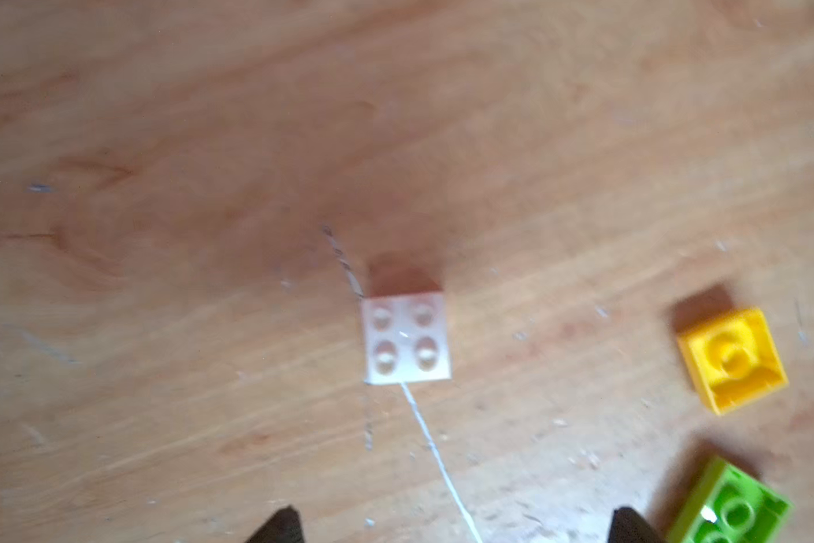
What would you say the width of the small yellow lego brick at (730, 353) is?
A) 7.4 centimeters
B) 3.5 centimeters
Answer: B
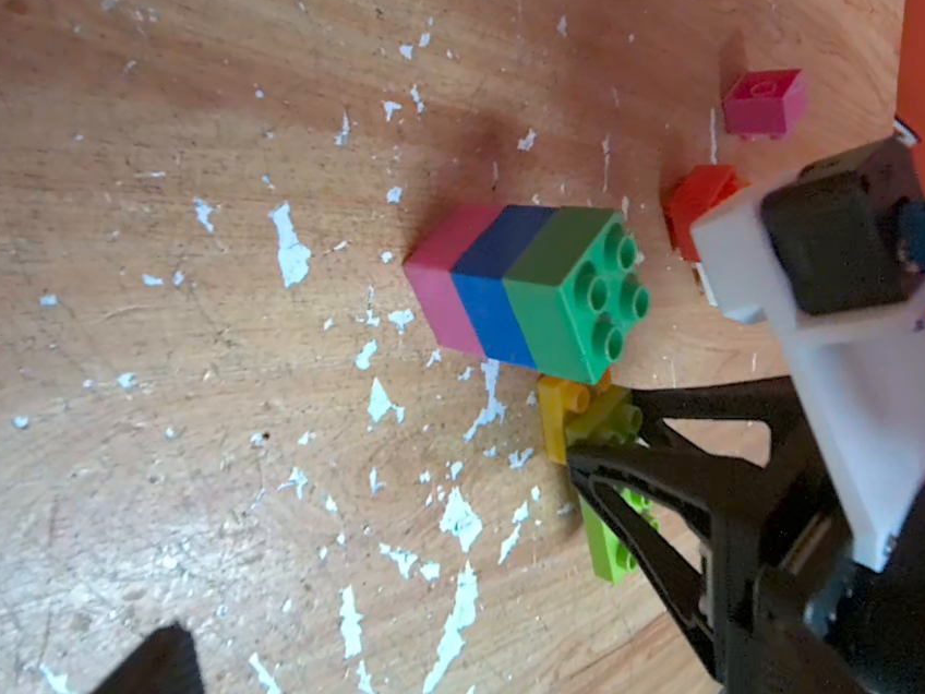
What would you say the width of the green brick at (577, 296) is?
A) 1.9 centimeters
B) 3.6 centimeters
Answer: B
